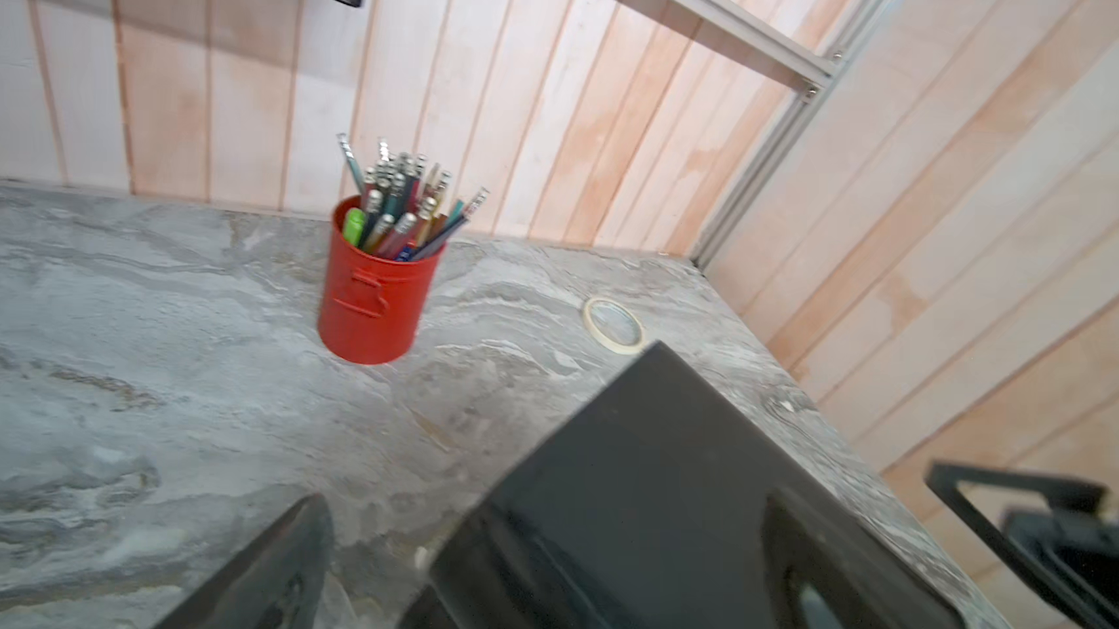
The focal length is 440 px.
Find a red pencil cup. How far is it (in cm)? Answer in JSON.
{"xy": [373, 291], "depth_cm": 35.4}
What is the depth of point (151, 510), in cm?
26.6
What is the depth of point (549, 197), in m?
0.688
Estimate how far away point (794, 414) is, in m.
0.611
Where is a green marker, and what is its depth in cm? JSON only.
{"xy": [356, 217], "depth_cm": 32.8}
